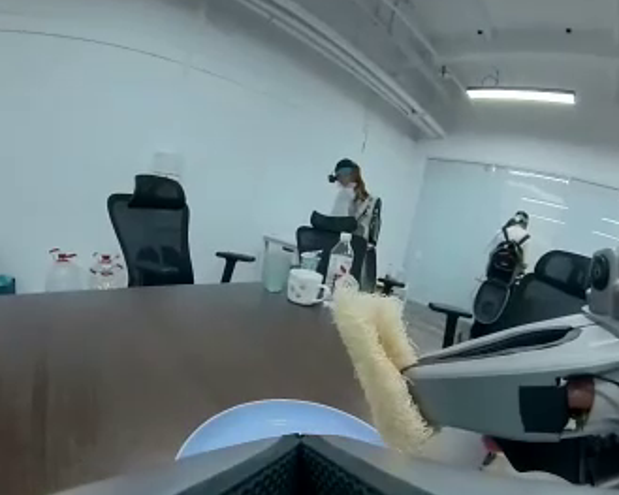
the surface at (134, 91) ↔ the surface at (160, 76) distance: 0.31 metres
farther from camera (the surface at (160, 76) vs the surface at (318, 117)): the surface at (318, 117)
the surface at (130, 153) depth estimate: 2.33 metres
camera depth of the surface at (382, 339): 0.15 metres
